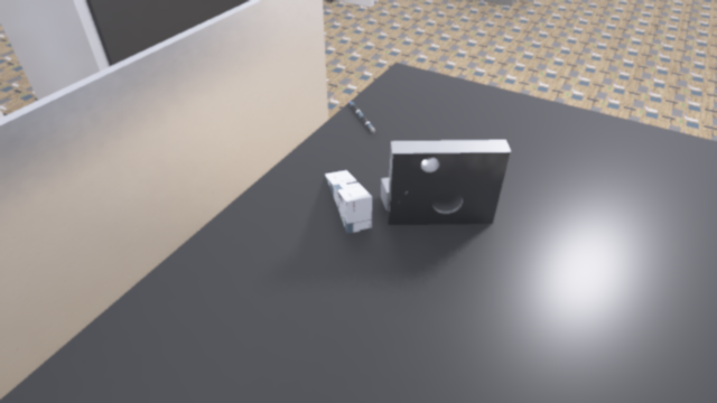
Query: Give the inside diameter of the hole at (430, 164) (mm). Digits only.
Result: 29
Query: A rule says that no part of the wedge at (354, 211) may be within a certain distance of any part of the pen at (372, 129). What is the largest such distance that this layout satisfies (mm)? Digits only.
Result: 148
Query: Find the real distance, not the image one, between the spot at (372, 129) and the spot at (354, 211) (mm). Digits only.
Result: 323
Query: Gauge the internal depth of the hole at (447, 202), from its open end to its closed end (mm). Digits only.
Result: 5
